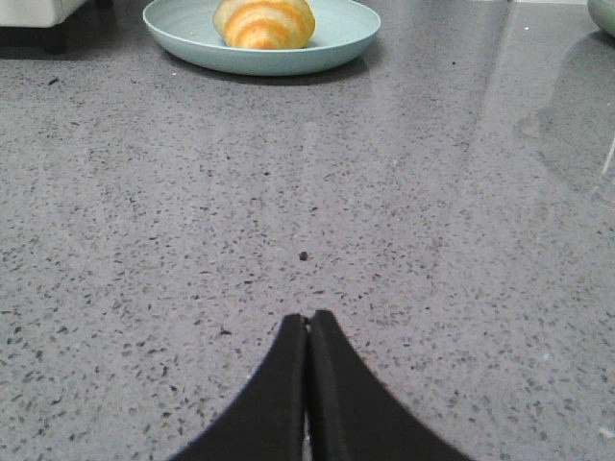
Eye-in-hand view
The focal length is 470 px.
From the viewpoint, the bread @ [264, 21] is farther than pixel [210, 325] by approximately 0.19 metres.
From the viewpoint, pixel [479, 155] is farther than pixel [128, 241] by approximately 0.08 metres.
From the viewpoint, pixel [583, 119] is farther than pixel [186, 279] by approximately 0.14 metres.
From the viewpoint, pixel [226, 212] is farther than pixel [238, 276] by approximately 0.03 metres.
